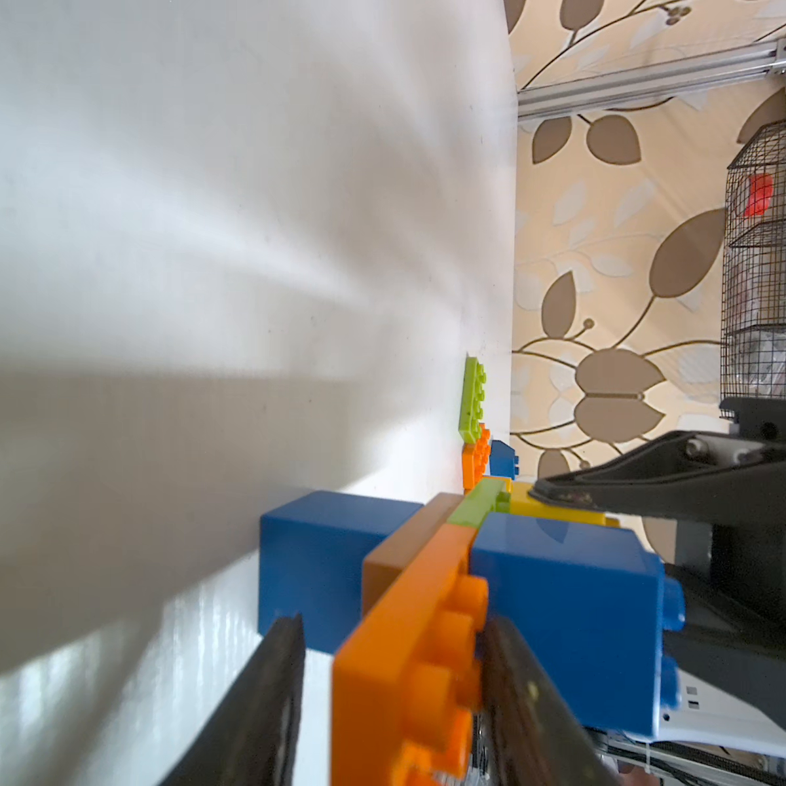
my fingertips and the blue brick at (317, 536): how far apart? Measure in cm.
3.3 cm
